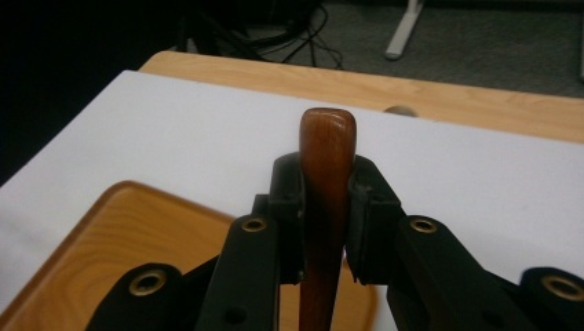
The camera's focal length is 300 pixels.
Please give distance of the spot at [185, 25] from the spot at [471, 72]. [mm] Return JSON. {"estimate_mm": 1393}
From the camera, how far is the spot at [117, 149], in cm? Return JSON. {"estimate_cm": 47.8}
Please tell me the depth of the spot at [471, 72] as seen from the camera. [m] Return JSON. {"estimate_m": 1.337}
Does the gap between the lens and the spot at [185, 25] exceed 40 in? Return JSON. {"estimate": true}
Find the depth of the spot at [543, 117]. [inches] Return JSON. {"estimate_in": 15.3}
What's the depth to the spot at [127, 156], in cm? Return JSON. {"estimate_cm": 46.5}
